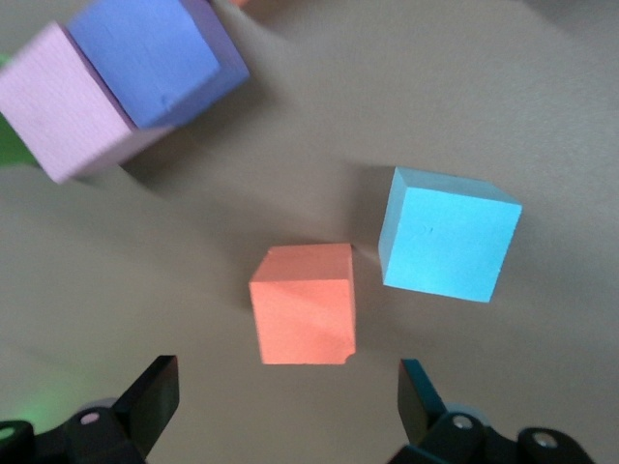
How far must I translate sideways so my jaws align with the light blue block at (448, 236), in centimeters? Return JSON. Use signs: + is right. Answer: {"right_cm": 8.3}
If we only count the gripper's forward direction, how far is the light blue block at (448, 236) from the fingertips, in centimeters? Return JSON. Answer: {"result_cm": 4.2}
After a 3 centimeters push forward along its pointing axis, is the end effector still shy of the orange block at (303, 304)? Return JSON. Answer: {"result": true}
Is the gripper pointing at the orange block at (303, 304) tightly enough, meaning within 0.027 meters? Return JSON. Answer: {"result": true}
